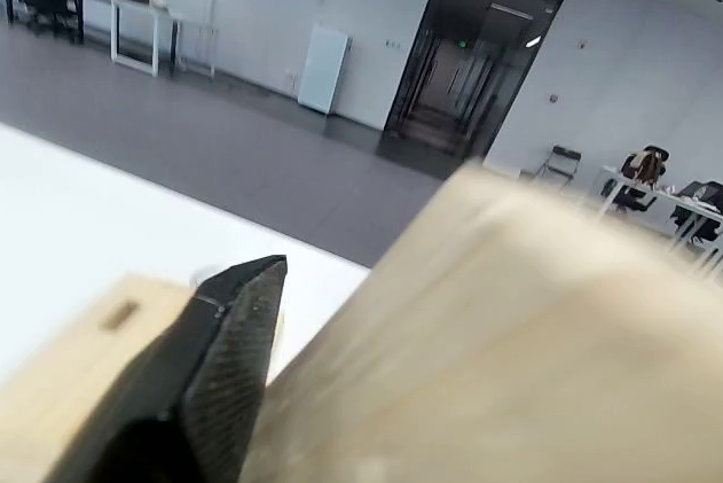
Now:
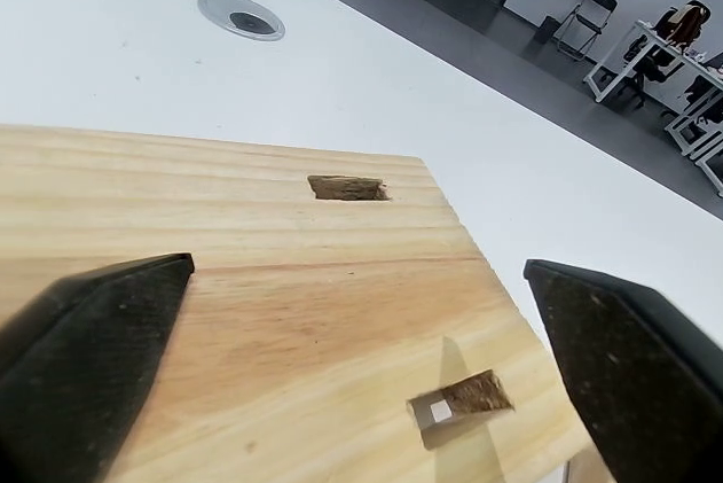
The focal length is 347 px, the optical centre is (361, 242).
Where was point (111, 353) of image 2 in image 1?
on the gripper
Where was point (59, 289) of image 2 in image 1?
on the gripper
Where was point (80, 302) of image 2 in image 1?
on the gripper
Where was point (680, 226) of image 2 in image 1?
hidden
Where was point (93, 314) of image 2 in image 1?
on the gripper
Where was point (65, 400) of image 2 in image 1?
on the gripper
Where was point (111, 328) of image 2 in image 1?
on the gripper
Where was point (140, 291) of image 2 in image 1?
on the gripper
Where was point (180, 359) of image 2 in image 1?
out of view
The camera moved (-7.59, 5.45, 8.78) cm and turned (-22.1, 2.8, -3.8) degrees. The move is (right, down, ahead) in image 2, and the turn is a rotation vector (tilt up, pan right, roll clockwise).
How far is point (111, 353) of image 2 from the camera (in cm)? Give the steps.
Same point in image 1: it moves with the camera, so can't triangulate
Depth by eye: about 6.9 cm
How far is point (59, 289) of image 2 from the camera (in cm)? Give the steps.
Same point in image 1: it moves with the camera, so can't triangulate
Depth by eye: about 6.5 cm
